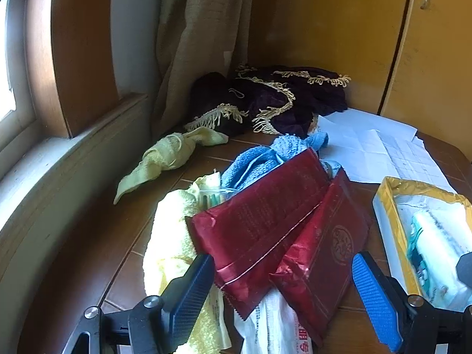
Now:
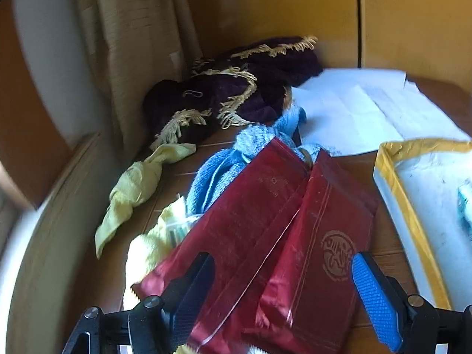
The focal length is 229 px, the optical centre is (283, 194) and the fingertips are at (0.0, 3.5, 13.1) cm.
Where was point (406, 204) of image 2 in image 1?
[398, 226]
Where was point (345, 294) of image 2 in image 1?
[341, 276]
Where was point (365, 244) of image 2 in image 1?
[359, 246]
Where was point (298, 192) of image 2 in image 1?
[321, 191]
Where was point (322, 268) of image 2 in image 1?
[330, 249]
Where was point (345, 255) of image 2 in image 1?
[345, 246]
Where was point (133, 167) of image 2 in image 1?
[174, 136]
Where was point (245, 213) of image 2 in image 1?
[283, 192]
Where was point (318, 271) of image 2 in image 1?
[327, 250]
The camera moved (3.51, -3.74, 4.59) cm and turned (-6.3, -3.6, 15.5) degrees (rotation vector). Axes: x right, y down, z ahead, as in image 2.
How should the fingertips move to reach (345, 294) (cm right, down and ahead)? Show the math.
Same point in image 1: (341, 276)
Lens distortion: large, but it has little effect on this depth
With the camera's turn undone = (341, 276) rotated by (6.3, 3.6, -15.5) degrees = (371, 230)
Shift in y = 230 - 294 = -64 px
Pixels from centre = 230 - 194 = 36 px
Depth = (focal length × move down - pixels from centre × move ahead) / shift = (229 × (-3.74) - 36 × 4.59) / (-64) = (-856.46 - 165.24) / (-64) = -1021.7 / (-64) = 16.0 cm
Right of the camera ≈ 4.7 cm
Down from the camera ≈ 7.6 cm
Offset = (right, down, depth) - fingertips = (4.7, 7.6, 16.0) - (0.0, 3.5, 13.1) = (4.7, 4.1, 2.9) cm
Between the fingers? no
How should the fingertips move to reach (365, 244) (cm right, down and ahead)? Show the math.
Same point in image 1: (359, 246)
Lens distortion: small
With the camera's turn undone = (359, 246) rotated by (6.3, 3.6, -15.5) degrees = (382, 197)
Shift in y = 197 - 244 = -47 px
Pixels from centre = 197 - 194 = 3 px
Depth = (focal length × move down - pixels from centre × move ahead) / shift = (229 × (-3.74) - 3 × 4.59) / (-47) = (-856.46 - 13.77) / (-47) = -870.23 / (-47) = 18.5 cm
Right of the camera ≈ 7.0 cm
Down from the camera ≈ 4.3 cm
Offset = (right, down, depth) - fingertips = (7.0, 4.3, 18.5) - (0.0, 3.5, 13.1) = (7.0, 0.8, 5.4) cm
Between the fingers? no
